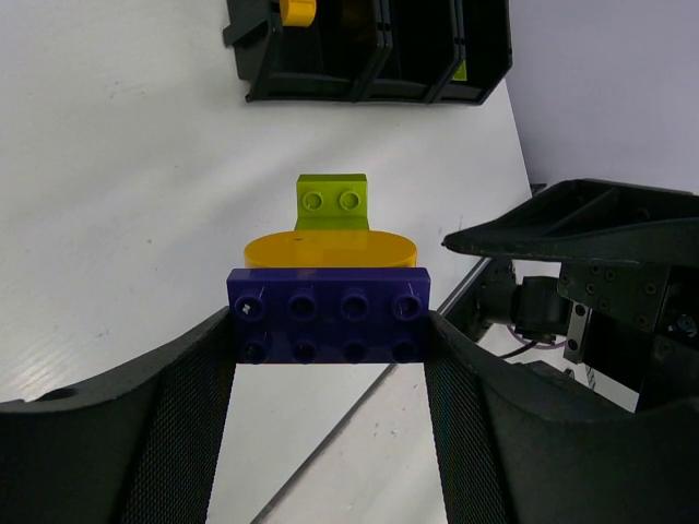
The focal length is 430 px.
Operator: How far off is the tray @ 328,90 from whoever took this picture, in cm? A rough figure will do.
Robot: Around 40 cm
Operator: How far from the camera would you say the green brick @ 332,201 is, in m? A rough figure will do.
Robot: Around 0.19 m
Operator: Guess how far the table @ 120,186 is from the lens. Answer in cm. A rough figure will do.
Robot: Around 32 cm
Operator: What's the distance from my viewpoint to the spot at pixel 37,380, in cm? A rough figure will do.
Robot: Around 29 cm
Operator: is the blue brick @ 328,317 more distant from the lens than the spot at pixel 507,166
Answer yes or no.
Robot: No
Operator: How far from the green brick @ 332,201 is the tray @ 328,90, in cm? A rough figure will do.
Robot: Around 26 cm
